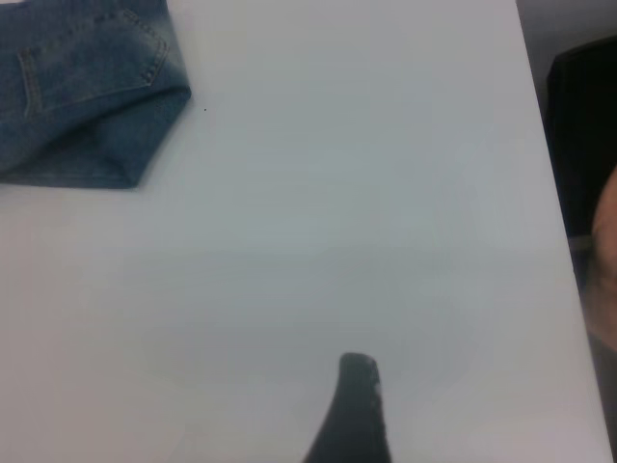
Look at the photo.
Question: camera to the spot at pixel column 187, row 356 distance pls
Answer in a sentence.
Answer: I'd estimate 17.7 inches.

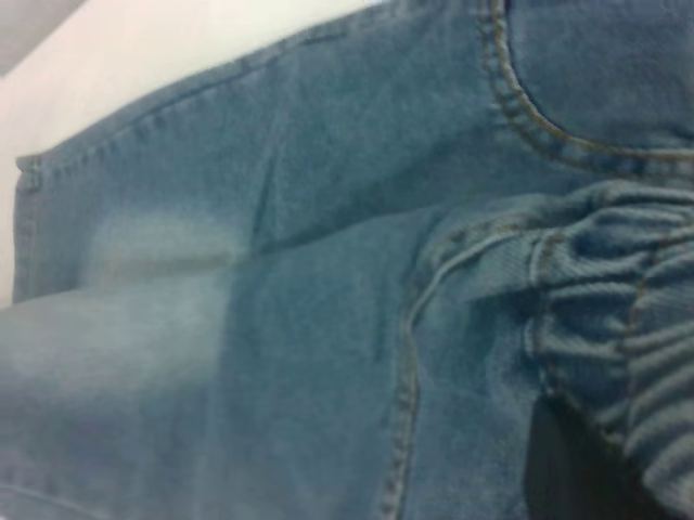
Question: camera to the spot at pixel column 49, row 114 distance pls
Answer in a sentence.
Answer: I'd estimate 20.9 inches.

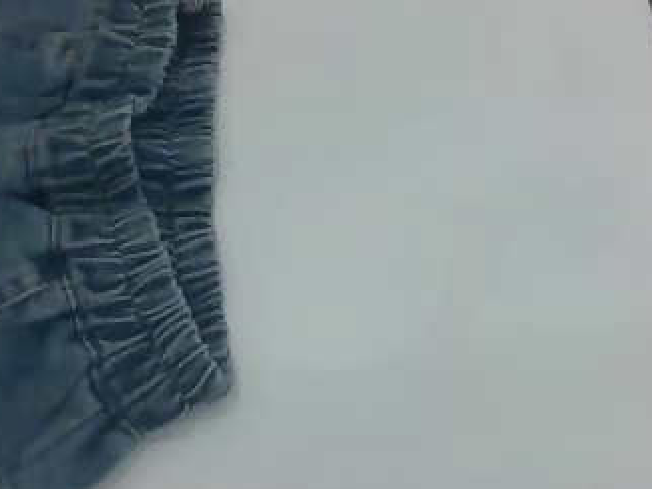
Question: camera to the waistband near column 145, row 224 distance pls
Answer in a sentence.
Answer: I'd estimate 21.0 inches.

